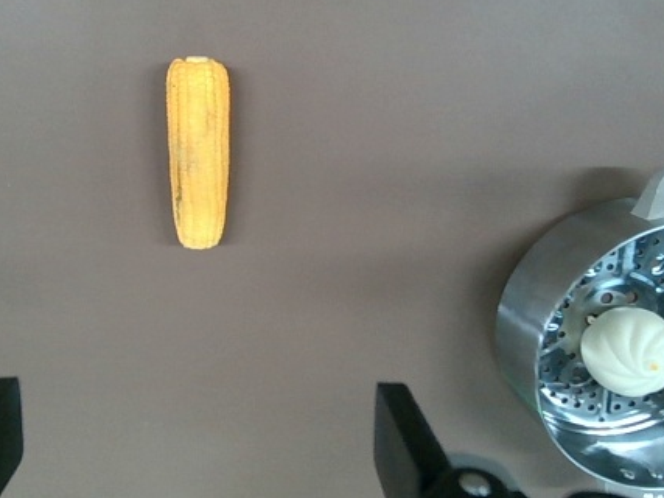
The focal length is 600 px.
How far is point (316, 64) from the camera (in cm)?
50.3
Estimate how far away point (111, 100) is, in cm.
50.5
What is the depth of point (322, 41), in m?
0.500
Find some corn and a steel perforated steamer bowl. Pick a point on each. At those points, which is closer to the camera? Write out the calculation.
Corn: pixel (196, 80), depth ≈ 46.2 cm
Steel perforated steamer bowl: pixel (655, 252), depth ≈ 53.2 cm
Depths: 46.2 < 53.2
Answer: corn
